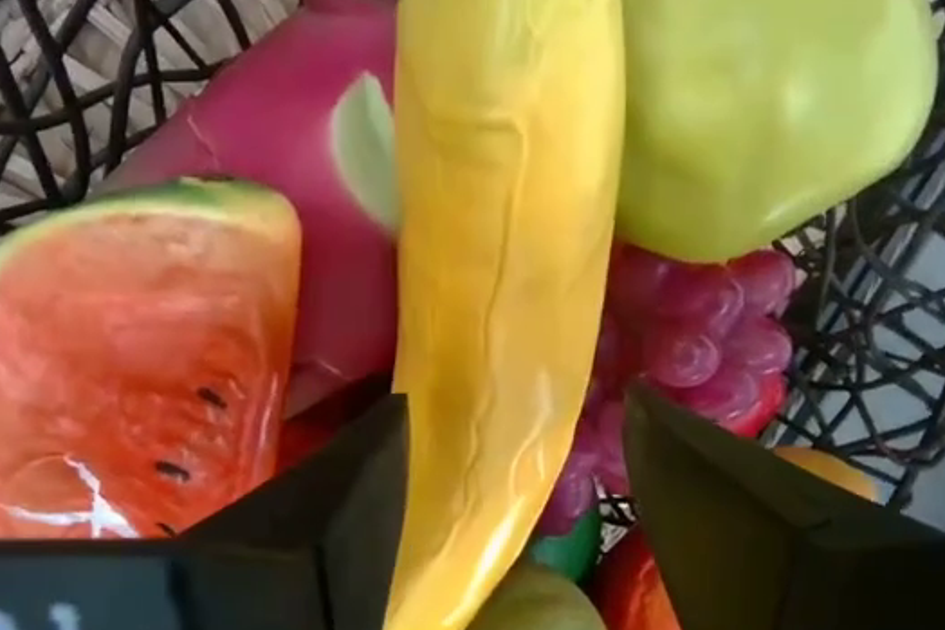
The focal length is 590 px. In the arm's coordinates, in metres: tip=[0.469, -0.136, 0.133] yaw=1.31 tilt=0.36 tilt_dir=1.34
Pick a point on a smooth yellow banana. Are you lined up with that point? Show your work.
Smooth yellow banana: pixel (496, 298)
Going straight down, the gripper lands at: (513, 416)
Error right in the image ≈ -0.005 m
Error up in the image ≈ 0.025 m
Image right, in the arm's axes = (cos(yaw), sin(yaw)) = (cos(1.31), sin(1.31)) = (0.258, 0.966)
Image up, in the arm's axes = (-sin(yaw), cos(yaw)) = (-0.966, 0.258)
Move = error right * image right + error up * image up = -0.005 * (0.258, 0.966) + 0.025 * (-0.966, 0.258) = (-0.025, 0.002) m
Goal = tip + move = (0.469, -0.136) + (-0.025, 0.002) = (0.444, -0.134) m
Distance to move = sqrt((-0.025)^2 + 0.002^2) = 0.025 m
Lined up (within 0.02 m)? 0.025 >= 0.02, so no
